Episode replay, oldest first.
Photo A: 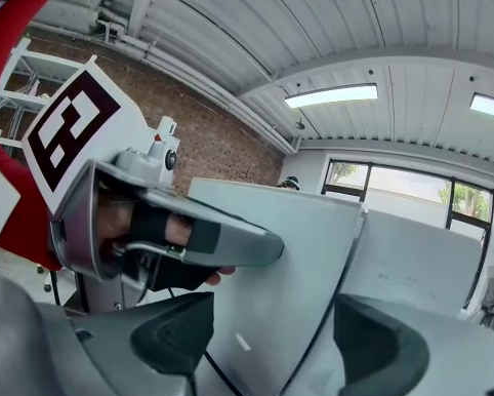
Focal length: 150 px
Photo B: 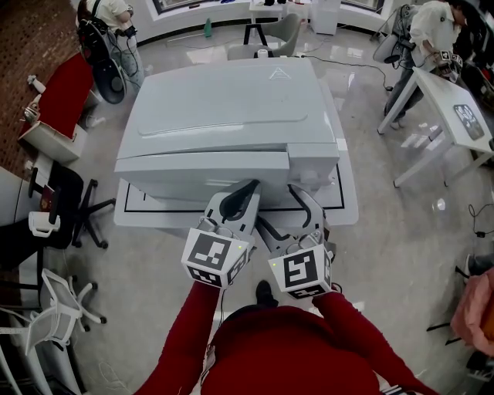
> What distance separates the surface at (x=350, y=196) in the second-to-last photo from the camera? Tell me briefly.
Around 2.74 meters.
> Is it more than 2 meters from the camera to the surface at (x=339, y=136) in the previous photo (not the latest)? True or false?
true
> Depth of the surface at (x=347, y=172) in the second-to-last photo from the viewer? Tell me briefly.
About 2.91 meters from the camera.
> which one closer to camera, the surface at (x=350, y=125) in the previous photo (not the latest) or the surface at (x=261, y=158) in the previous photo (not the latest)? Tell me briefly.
The surface at (x=350, y=125) in the previous photo (not the latest) is the nearer one.
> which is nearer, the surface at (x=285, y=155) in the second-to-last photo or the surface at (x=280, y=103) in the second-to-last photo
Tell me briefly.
Looks like the surface at (x=280, y=103) in the second-to-last photo.
